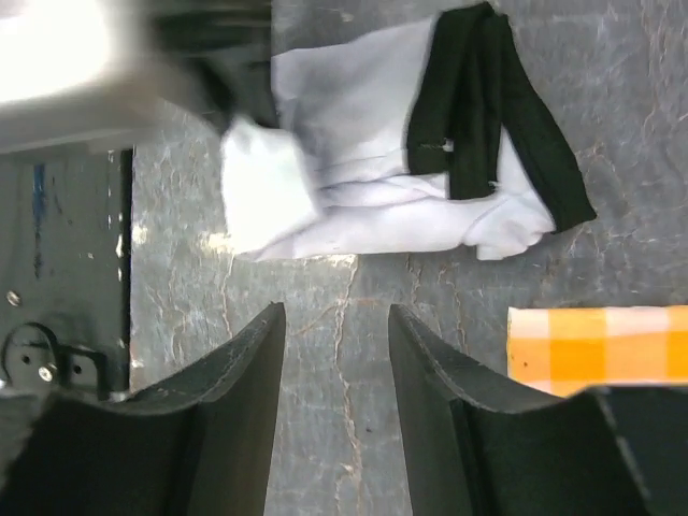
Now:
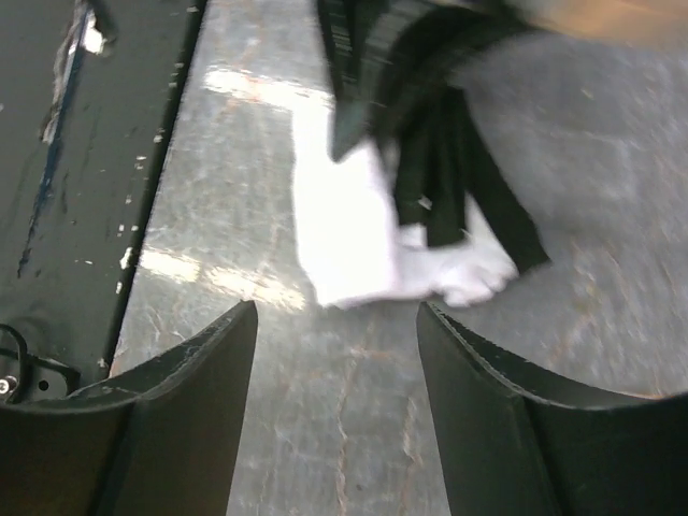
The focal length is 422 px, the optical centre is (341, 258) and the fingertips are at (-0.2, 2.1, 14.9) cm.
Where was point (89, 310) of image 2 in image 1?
[101, 298]
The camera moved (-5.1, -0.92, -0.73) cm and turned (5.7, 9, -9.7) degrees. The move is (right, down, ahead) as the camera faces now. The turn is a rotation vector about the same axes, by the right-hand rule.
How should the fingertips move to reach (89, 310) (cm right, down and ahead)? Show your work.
Match in image 1: (101, 298)
Lens distortion: small
Without the rotation = (101, 298) rotated by (-5.7, -9, 9.7) degrees = (-7, 295)
Disparity in x = -7 − 89 = -96 px
Pixels from centre = -7 − 341 = -348 px
Depth = (focal length × move right − pixels from centre × move ahead) ÷ disparity = (422 × (-5.1) − (-348) × (-0.73)) ÷ (-96) = (-2152.2 − 254.04) ÷ (-96) = -2406.24 ÷ (-96) = 25.1 cm
Right of the camera ≈ -15.2 cm
Down from the camera ≈ 3.1 cm
From the fingertips = (right, down, depth) − fingertips = (-15.2, 3.1, 25.1) − (-0.2, 2.1, 14.9) = (-15.0, 1.0, 10.2) cm
Is that point where the fingertips would close? no
